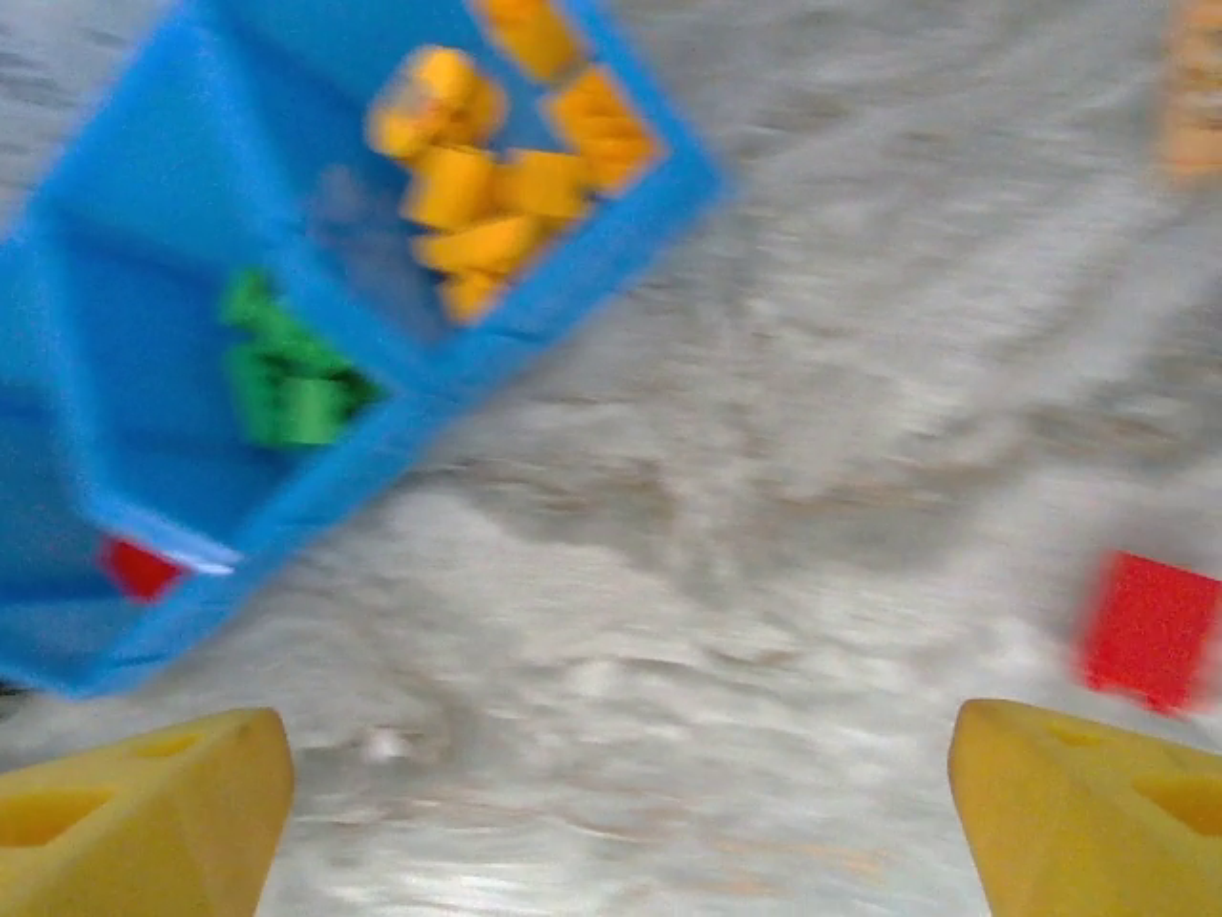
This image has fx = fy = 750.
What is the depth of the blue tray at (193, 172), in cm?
39.4
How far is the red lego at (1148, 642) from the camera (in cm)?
22.5
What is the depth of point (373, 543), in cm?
40.7
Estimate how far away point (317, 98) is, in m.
0.385
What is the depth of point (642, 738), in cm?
32.1
